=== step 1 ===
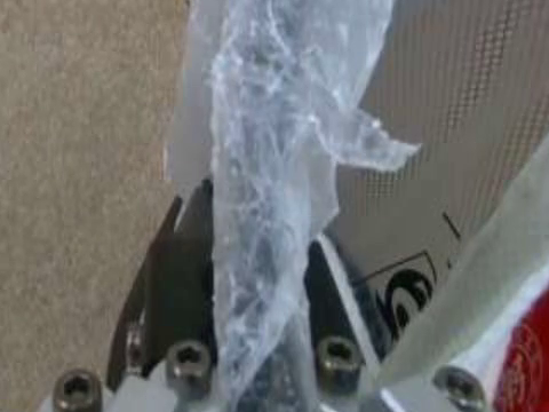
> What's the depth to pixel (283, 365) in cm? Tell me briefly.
Estimated at 10.2 centimetres.
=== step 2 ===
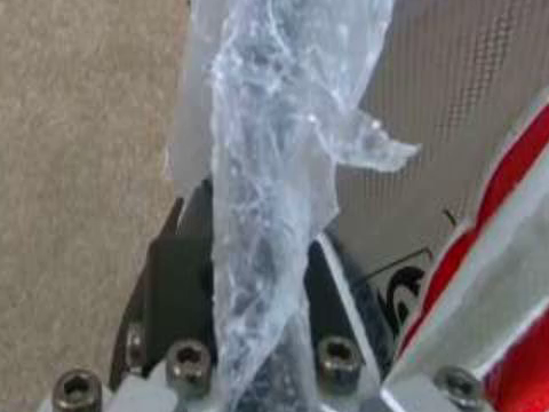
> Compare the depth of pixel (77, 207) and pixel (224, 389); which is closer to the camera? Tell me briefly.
pixel (224, 389)
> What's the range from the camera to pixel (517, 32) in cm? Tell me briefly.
It's about 20.4 centimetres away.
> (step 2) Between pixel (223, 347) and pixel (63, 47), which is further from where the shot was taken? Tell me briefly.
That would be pixel (63, 47).
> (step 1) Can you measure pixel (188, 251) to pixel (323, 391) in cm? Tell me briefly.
3.7 centimetres or so.
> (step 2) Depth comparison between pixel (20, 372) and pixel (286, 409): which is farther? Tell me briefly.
Pixel (20, 372) is further.
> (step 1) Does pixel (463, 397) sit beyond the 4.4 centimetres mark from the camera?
Yes
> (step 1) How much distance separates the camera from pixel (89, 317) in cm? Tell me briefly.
It's 33.9 centimetres away.
